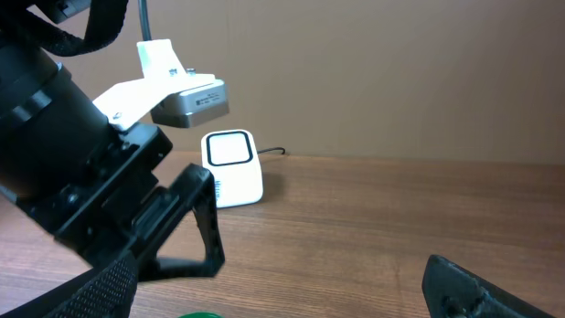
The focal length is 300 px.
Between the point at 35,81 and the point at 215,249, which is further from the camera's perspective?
the point at 215,249

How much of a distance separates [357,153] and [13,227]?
612 mm

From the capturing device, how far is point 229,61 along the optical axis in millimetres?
591

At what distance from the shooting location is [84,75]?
26.05 inches

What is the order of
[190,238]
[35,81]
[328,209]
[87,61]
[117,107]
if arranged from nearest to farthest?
[35,81]
[117,107]
[190,238]
[328,209]
[87,61]

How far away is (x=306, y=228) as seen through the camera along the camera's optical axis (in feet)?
1.393

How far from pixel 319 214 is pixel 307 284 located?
0.137m

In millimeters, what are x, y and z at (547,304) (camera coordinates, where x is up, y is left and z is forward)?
(-149, -270, 302)

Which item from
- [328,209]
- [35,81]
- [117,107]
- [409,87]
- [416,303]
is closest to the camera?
[35,81]

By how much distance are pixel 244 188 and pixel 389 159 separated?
325mm

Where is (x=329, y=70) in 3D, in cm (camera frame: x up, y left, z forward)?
(16.8, -9.0, 56.7)

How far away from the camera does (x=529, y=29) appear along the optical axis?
486mm

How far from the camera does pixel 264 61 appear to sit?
58.0cm

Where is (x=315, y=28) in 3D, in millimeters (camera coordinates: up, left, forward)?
(237, -61, 538)

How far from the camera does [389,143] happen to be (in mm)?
612

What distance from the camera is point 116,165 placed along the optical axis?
13.7 cm

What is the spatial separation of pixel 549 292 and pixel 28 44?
475 mm

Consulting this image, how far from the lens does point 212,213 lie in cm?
16.5

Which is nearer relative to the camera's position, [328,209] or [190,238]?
[190,238]

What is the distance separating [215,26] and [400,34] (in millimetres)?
341

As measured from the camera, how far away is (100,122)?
5.84 inches

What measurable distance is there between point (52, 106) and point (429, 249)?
405 mm

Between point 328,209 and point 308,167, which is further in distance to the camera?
point 308,167
